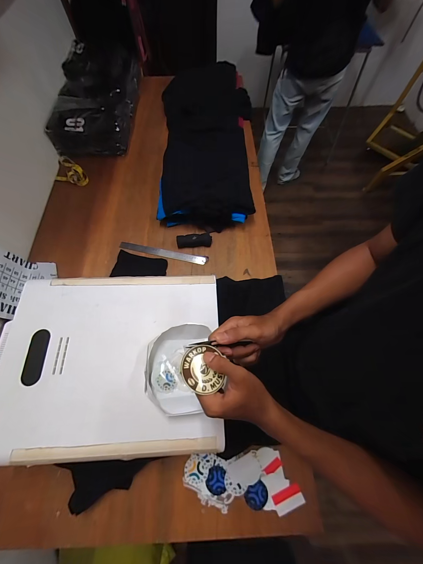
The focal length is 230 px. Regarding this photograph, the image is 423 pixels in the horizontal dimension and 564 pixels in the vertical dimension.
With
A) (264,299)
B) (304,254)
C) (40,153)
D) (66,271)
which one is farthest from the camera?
(304,254)

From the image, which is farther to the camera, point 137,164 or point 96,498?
point 137,164

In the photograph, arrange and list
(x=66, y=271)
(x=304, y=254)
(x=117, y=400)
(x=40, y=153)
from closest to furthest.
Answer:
(x=117, y=400)
(x=66, y=271)
(x=40, y=153)
(x=304, y=254)

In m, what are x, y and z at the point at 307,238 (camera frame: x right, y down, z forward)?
(0.782, -0.358, 1.862)

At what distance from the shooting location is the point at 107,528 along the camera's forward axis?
1.702 ft

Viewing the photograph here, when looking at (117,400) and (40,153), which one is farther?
(40,153)

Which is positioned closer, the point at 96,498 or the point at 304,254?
the point at 96,498

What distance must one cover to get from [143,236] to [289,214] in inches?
58.13

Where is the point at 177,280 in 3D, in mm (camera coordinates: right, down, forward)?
(-92, -3, 616)

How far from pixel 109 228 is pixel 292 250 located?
54.71 inches

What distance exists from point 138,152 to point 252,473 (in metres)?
1.250

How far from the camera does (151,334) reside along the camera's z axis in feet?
1.836

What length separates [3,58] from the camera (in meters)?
0.874

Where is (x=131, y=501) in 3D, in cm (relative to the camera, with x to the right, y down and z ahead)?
(-19.2, 53.1, 55.2)

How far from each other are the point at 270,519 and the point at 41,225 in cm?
114.4

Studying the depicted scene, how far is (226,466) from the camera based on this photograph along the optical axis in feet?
1.903

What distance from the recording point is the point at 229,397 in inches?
12.30

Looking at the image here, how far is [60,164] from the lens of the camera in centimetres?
101.1

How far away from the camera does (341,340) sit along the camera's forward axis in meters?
0.514

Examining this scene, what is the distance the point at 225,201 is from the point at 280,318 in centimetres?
57.3

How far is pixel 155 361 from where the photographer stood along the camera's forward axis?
523 millimetres

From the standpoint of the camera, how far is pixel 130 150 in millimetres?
1041

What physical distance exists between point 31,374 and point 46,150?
0.978 m
